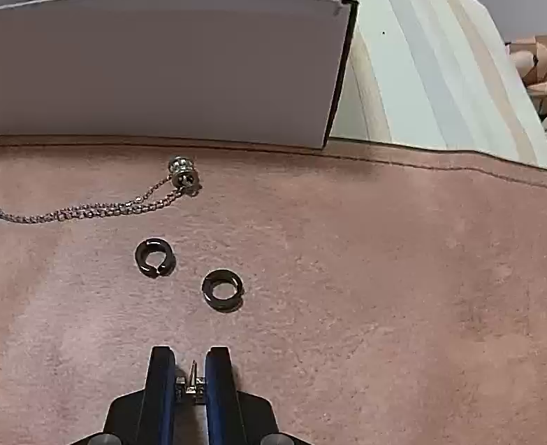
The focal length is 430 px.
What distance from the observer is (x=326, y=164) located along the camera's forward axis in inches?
6.78

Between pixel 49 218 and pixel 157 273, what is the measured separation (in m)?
0.050

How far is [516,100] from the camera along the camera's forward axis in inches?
8.51

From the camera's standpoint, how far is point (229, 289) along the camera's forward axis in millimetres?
139

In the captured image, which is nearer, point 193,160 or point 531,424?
point 531,424

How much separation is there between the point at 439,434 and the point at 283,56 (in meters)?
0.132

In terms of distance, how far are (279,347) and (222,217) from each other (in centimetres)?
5.1

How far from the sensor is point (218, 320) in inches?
5.19

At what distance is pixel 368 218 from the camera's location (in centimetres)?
15.9

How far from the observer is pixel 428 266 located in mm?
150

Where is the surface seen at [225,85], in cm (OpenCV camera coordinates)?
(-1.6, -5.0, 15.0)

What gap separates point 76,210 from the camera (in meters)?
0.149

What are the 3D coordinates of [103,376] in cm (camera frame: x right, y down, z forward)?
(-5.0, 4.7, 11.7)

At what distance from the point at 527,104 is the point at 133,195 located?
223 millimetres

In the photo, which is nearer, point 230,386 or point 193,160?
point 230,386

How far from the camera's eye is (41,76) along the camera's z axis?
0.142m

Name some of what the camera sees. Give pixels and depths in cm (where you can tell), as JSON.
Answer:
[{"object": "white cardboard box", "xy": [137, 68], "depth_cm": 14.3}, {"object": "striped cloth", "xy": [423, 54], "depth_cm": 22.7}, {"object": "thin silver chain", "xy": [67, 212]}, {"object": "small bead-like charm", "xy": [182, 170], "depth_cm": 15.7}, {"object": "small gold-coloured stud", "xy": [193, 385], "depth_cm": 11.7}, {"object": "pink cloth", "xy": [402, 299], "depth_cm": 14.2}]

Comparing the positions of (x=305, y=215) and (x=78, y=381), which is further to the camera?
(x=305, y=215)
